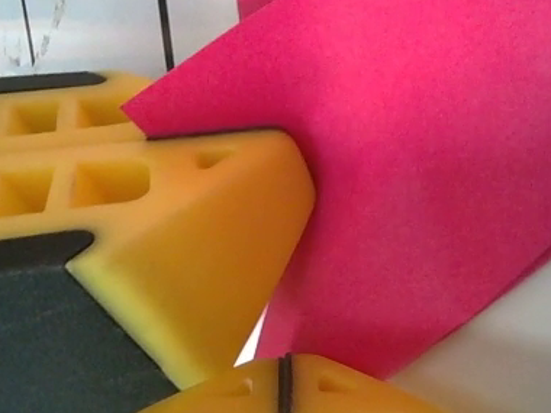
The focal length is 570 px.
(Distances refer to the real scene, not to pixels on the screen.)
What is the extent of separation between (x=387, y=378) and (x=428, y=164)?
3.9 centimetres

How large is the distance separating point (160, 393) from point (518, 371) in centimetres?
4.9

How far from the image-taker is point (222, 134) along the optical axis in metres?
0.087

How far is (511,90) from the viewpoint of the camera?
0.210ft

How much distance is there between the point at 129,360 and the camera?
0.076m

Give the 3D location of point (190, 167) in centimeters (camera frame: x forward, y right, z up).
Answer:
(8.0, -1.2, 0.6)

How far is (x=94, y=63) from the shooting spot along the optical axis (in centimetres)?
16.0

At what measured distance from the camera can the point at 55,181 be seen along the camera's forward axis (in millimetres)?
78

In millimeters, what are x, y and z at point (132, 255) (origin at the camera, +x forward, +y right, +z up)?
(68, -17, -6)

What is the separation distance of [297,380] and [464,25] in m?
0.052

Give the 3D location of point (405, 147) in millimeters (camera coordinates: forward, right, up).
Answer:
(76, 17, 8)

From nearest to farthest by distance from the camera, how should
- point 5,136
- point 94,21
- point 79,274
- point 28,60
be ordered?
point 79,274 → point 5,136 → point 94,21 → point 28,60

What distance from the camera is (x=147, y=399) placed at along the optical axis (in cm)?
8.3

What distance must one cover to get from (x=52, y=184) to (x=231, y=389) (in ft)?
0.121

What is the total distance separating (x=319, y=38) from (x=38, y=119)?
0.050 meters

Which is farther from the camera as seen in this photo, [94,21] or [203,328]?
[94,21]

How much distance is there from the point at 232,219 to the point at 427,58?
3.3 centimetres

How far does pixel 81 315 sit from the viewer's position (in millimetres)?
69

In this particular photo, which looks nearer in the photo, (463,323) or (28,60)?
(463,323)

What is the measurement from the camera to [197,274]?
76mm

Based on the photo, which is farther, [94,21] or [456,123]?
[94,21]

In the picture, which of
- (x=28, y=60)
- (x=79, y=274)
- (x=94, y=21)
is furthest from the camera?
(x=28, y=60)

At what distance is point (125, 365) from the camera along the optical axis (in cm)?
7.7
